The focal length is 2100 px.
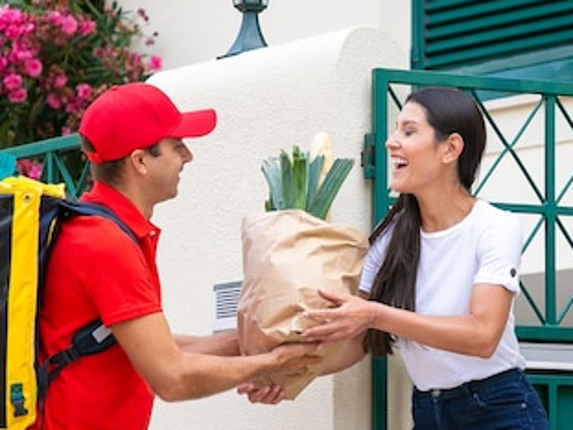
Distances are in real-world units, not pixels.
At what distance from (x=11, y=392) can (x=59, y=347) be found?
16cm

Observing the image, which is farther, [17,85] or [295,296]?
[17,85]

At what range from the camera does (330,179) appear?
561cm

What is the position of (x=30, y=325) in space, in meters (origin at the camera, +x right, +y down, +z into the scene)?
(-0.58, 0.25, 4.74)

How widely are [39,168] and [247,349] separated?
2778 millimetres

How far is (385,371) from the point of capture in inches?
227

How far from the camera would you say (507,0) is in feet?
27.0

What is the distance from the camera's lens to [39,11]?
30.6ft

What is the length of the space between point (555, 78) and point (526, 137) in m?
0.28

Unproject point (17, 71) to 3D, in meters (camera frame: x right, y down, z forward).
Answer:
(-1.19, -0.64, 9.33)

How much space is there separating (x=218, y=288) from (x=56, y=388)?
1.38 metres

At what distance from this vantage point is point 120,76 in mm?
9490

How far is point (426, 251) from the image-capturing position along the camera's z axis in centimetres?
530

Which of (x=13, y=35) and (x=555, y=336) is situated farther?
(x=13, y=35)

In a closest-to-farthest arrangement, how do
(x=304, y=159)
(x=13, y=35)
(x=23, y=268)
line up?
(x=23, y=268) → (x=304, y=159) → (x=13, y=35)

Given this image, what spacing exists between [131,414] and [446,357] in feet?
2.79

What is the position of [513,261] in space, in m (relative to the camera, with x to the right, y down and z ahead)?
(0.56, 0.11, 5.13)

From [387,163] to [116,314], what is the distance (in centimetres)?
143

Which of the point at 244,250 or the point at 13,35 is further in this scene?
the point at 13,35

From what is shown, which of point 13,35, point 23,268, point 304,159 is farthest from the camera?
point 13,35

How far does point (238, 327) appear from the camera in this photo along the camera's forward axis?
17.6 ft

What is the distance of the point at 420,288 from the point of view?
5.27 m

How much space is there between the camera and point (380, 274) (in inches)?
211
